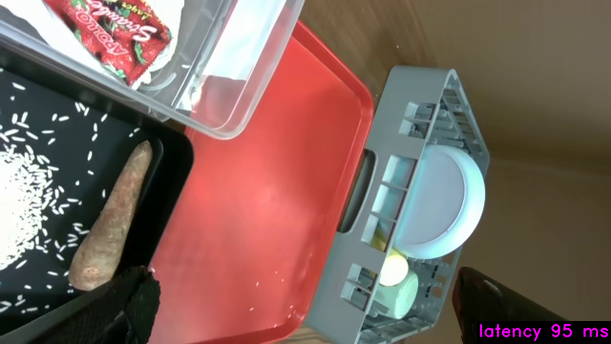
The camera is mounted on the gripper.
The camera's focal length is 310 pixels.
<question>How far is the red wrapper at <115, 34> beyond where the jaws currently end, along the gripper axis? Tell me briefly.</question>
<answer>Approx. 165 mm.</answer>
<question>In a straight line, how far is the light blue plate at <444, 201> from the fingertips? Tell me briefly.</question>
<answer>About 386 mm straight-line.</answer>
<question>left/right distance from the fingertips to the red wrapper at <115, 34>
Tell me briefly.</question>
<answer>Roughly 133 mm to the left for the red wrapper at <115, 34>.</answer>
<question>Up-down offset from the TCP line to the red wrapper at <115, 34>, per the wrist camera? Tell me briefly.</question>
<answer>65 mm up in the tool frame.</answer>
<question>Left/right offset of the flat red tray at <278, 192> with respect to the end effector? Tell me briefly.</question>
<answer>Roughly 36 mm to the left for the flat red tray at <278, 192>.</answer>
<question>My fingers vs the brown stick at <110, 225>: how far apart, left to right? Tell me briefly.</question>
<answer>Close to 156 mm to the left.</answer>
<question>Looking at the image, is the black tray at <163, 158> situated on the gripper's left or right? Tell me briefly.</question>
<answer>Should be left.</answer>
